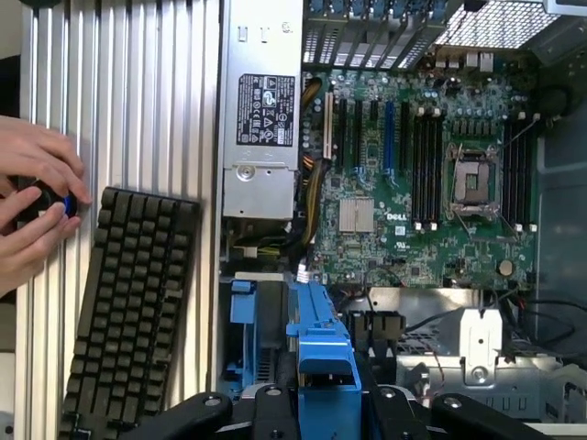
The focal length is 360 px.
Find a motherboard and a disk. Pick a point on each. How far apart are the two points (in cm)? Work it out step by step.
Motherboard: at (422, 175), depth: about 47.8 cm
Disk: at (321, 352), depth: about 10.9 cm
Gap in the image plane: about 19.3 cm
Depth gap = 47.8 - 10.9 = 36.9 cm
Distance = sqrt(gap in the image plane^2 + depth gap^2) = sqrt(19.3^2 + 36.9^2) = 41.6 cm
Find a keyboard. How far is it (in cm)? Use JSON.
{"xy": [138, 303], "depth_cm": 45.3}
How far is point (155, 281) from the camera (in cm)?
45.1
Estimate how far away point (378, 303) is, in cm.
48.5
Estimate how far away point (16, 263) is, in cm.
42.2
